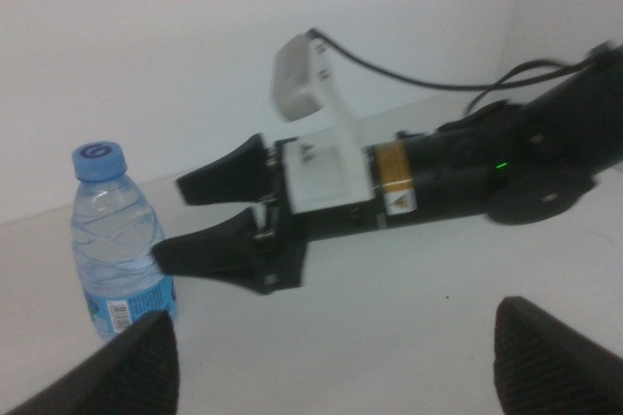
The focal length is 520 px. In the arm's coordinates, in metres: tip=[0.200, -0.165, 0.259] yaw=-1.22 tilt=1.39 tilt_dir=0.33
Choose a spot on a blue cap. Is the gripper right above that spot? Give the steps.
Blue cap: pixel (99, 165)
Where the gripper would land: below the image
Gap right in the image ≈ -0.148 m
Gap up in the image ≈ 0.233 m
Image right, in the arm's axes = (cos(yaw), sin(yaw)) = (cos(-1.22), sin(-1.22)) = (0.344, -0.939)
Image up, in the arm's axes = (-sin(yaw), cos(yaw)) = (0.939, 0.344)
Move = gap right × image right + gap up × image up = -0.148 × (0.344, -0.939) + 0.233 × (0.939, 0.344) = (0.168, 0.219) m
Target = tip + move = (0.200, -0.165) + (0.168, 0.219) = (0.368, 0.054) m
Length of the move = √(0.168² + 0.219²) = 0.276 m
Lined up (within 0.02 m)? 0.276 ≥ 0.02, so no
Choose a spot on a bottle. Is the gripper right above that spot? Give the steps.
Bottle: pixel (128, 288)
Where the gripper would land: below the image
Gap right in the image ≈ -0.134 m
Gap up in the image ≈ 0.208 m
Image right, in the arm's axes = (cos(yaw), sin(yaw)) = (cos(-1.22), sin(-1.22)) = (0.344, -0.939)
Image up, in the arm's axes = (-sin(yaw), cos(yaw)) = (0.939, 0.344)
Move = gap right × image right + gap up × image up = -0.134 × (0.344, -0.939) + 0.208 × (0.939, 0.344) = (0.149, 0.197) m
Target = tip + move = (0.200, -0.165) + (0.149, 0.197) = (0.349, 0.032) m
Length of the move = √(0.149² + 0.197²) = 0.247 m
Lined up (within 0.02 m)? 0.247 ≥ 0.02, so no
